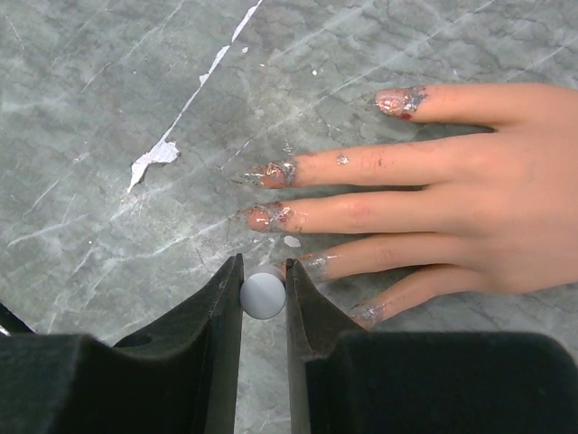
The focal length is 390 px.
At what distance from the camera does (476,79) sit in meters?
0.18

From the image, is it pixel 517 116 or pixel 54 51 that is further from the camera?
pixel 54 51

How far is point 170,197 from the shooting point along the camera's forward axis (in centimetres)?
20.1

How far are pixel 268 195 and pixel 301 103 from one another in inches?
1.86

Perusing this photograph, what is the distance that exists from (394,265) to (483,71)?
0.10 meters

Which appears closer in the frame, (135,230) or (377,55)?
(377,55)

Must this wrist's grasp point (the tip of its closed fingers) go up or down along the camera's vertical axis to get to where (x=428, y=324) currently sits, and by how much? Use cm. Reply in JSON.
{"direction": "down", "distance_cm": 3.3}

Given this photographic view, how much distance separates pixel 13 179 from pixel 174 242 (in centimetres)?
10.1

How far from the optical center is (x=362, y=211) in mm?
168

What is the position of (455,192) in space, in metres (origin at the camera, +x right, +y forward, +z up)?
(0.066, 0.156, 0.010)

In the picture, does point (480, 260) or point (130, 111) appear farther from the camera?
point (130, 111)

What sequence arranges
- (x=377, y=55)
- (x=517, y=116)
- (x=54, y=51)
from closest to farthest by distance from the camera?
(x=517, y=116), (x=377, y=55), (x=54, y=51)

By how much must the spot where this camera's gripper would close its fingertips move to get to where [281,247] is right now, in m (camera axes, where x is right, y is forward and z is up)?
(0.006, 0.046, 0.003)

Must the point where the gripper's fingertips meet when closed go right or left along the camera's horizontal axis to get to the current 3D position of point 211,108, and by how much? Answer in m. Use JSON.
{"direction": "left", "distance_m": 0.029}

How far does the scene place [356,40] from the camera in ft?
0.60

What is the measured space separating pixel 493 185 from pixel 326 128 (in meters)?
0.08

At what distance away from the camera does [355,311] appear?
17.8cm

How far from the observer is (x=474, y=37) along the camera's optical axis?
0.18 m

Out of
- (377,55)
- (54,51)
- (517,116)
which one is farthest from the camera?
(54,51)

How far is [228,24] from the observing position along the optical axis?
192 mm

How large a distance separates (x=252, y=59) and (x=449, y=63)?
0.09m

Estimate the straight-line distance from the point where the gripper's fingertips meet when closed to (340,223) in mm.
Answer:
41

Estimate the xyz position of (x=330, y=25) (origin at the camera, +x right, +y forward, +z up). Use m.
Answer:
(0.019, 0.185, 0.091)

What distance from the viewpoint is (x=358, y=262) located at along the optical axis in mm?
174

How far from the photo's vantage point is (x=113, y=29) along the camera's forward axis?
0.20 metres

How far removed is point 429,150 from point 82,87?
0.582 ft

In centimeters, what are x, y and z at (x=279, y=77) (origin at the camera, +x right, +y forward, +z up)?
(-0.5, 19.0, 6.8)
